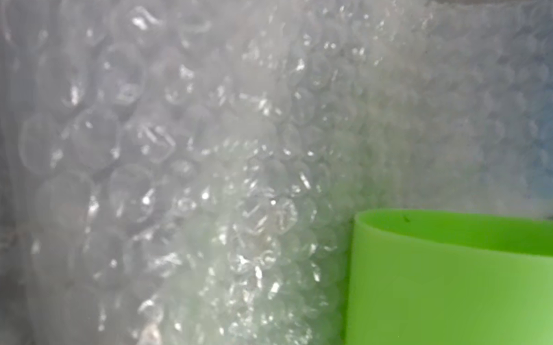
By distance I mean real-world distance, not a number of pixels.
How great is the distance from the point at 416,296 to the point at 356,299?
0.023 meters

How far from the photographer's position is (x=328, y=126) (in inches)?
5.83

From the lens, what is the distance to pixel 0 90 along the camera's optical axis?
72 millimetres

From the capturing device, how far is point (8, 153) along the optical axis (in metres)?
0.074

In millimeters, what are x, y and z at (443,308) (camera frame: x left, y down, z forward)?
(-42, 35, 135)

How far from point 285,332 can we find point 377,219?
0.159 ft

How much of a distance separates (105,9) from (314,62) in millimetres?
69

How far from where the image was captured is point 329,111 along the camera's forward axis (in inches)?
5.79

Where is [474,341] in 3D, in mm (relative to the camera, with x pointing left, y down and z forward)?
(-49, 42, 133)

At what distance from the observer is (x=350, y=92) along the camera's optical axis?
156 millimetres

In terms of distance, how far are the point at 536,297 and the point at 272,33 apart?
0.087 meters

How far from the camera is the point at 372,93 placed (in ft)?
0.548

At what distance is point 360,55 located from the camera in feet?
0.523

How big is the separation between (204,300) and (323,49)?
0.074m

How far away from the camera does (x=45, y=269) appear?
0.263 feet

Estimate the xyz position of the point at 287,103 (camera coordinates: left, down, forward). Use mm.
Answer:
(-1, -17, 130)

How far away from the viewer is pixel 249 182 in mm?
120
